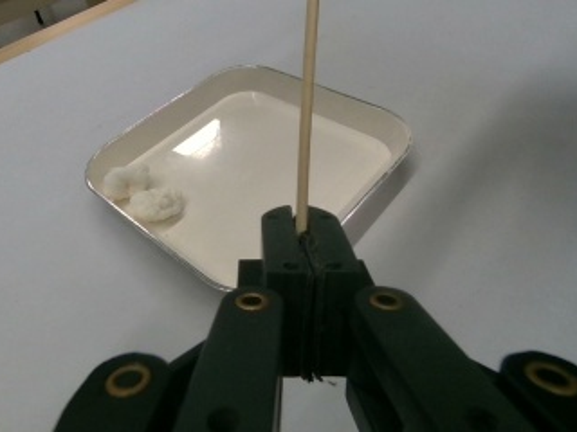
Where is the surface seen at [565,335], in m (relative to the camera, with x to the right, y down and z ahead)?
(0.112, 0.049, 0.168)

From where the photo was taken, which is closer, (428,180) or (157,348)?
(157,348)

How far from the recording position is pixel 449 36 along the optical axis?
1.091 ft

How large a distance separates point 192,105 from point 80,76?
0.134 m

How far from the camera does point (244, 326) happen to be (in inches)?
2.56

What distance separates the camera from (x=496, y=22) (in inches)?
13.48

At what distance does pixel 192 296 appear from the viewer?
18.5 cm

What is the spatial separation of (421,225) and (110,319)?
160 millimetres

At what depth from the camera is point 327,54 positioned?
326 millimetres

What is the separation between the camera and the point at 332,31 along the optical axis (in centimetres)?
35.1

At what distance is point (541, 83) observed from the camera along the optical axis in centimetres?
28.2

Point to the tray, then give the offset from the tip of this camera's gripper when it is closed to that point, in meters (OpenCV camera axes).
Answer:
[384, 126], offset (0.058, -0.062, 0.129)

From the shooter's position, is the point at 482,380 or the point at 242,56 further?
the point at 242,56

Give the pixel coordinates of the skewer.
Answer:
(305,116)

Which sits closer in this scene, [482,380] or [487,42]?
[482,380]

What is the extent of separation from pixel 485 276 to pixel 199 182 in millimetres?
158

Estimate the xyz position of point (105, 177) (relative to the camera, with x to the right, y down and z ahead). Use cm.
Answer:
(-10.4, -2.2, 21.3)

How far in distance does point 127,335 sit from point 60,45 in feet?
1.087

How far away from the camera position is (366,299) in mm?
73
